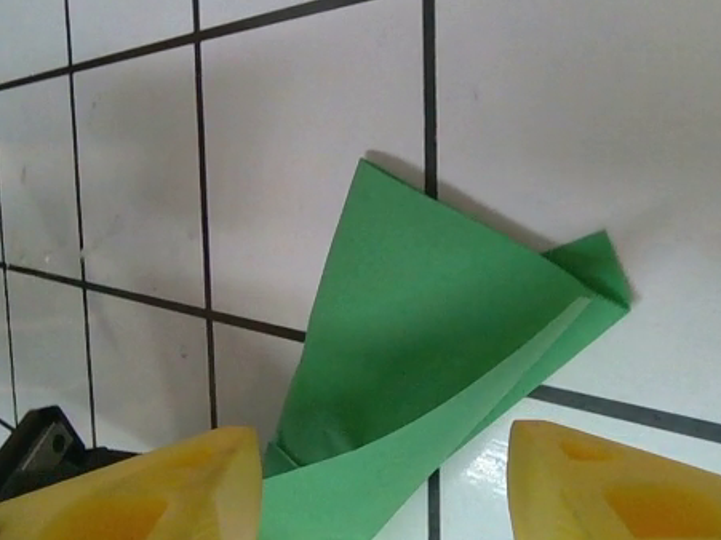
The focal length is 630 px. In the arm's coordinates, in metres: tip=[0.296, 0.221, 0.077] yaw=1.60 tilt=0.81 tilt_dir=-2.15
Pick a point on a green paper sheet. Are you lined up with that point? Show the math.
Green paper sheet: at (443, 320)
Spot straight below the gripper: (569, 365)
Gap right in the image: about -0.031 m
Gap up in the image: about 0.007 m
Image right, in the arm's axes = (cos(yaw), sin(yaw)) = (cos(1.60), sin(1.60)) = (-0.029, 1.000)
Image up, in the arm's axes = (-sin(yaw), cos(yaw)) = (-1.000, -0.029)
Move = gap right * image right + gap up * image up = -0.031 * (-0.029, 1.000) + 0.007 * (-1.000, -0.029) = (-0.006, -0.031) m
Goal = tip + move = (0.296, 0.221) + (-0.006, -0.031) = (0.290, 0.190) m
Distance to move = sqrt((-0.006)^2 + (-0.031)^2) = 0.032 m
Lined up (within 0.02 m)? 0.032 >= 0.02, so no
